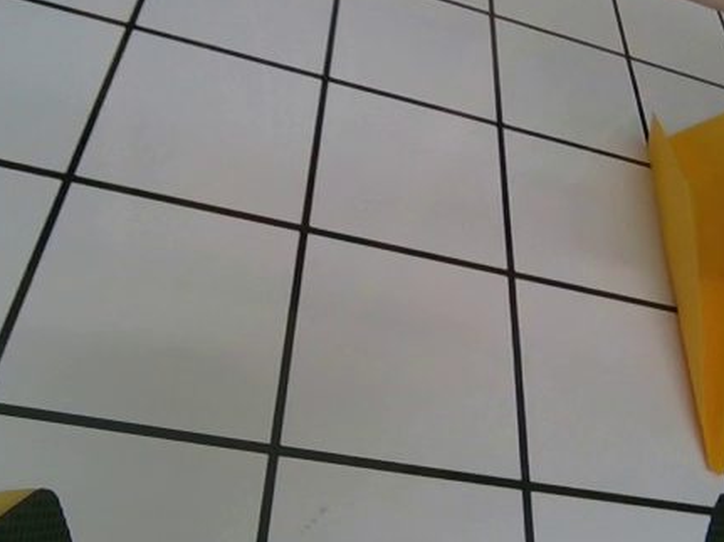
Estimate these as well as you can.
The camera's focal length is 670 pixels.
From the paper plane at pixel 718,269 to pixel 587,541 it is 6.5 inches.
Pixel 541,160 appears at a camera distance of 14.3 inches.
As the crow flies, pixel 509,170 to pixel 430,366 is 5.1 inches.
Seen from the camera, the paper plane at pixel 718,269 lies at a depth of 13.2 inches.
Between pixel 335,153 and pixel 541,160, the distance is 4.6 inches.
